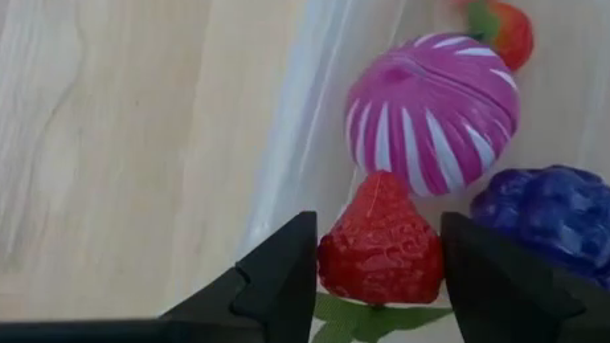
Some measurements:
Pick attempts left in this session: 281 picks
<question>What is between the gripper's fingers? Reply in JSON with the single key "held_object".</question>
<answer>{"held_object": "red strawberry"}</answer>
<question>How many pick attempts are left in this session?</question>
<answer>There are 281 picks left in this session.</answer>
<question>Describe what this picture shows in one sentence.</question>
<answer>A black gripper is at a red toy strawberry with green leaves, near a purple and white striped toy, a dark blue bumpy one and another red one, with a light wooden surface to the left.</answer>
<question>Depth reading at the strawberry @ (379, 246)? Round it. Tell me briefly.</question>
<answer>Roughly 10 cm.</answer>
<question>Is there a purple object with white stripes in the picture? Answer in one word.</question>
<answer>Yes</answer>
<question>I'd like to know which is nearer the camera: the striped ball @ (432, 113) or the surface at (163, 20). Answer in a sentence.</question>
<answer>The striped ball @ (432, 113) is nearer.</answer>
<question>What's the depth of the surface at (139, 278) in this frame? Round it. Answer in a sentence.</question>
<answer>It's roughly 18 cm from the lens.</answer>
